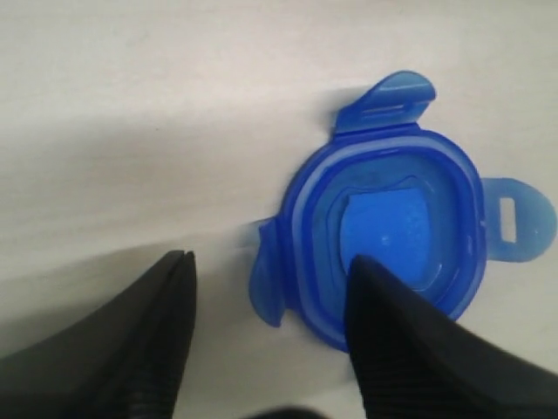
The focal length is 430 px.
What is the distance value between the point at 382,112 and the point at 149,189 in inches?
3.53

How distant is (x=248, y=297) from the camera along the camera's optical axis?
0.528ft

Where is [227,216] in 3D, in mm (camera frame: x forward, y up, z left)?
(155, -9, 18)

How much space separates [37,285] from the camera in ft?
0.454

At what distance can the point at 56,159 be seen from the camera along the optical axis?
13.6 centimetres

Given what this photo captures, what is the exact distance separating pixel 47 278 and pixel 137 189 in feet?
0.129

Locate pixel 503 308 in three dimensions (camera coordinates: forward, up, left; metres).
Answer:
(0.200, -0.055, -0.104)

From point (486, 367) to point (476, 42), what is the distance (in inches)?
5.92

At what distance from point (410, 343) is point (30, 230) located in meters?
0.117

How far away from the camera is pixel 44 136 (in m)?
0.134

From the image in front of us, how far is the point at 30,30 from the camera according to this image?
0.131 m

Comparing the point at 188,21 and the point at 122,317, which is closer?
the point at 122,317

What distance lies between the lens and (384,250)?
17.5 centimetres

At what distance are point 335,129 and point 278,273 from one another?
5.9 centimetres

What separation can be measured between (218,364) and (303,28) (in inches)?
5.01

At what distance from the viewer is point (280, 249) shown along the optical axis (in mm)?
161

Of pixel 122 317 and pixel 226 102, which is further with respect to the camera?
pixel 226 102

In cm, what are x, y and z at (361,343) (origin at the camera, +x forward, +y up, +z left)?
(11.5, -4.1, -2.2)

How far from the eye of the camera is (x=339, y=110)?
6.45 inches

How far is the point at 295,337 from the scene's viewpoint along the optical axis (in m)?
0.169

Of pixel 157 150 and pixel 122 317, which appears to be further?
pixel 157 150
